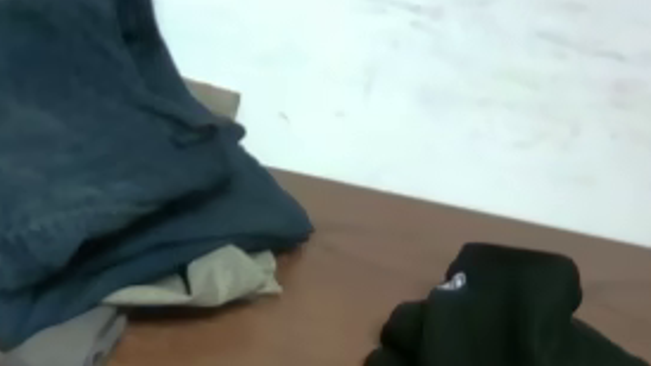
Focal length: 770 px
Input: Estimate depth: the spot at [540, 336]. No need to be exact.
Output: 368 millimeters
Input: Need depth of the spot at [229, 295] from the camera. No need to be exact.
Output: 398 millimeters
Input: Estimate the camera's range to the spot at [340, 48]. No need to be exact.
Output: 572 millimeters
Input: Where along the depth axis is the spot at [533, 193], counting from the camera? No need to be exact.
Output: 630 millimeters
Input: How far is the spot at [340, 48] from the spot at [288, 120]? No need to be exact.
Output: 65 millimeters
